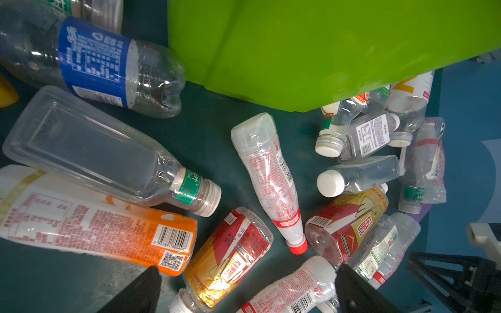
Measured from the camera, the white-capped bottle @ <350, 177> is 26.8 centimeters away.
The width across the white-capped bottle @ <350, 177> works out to 4.3 centimeters.
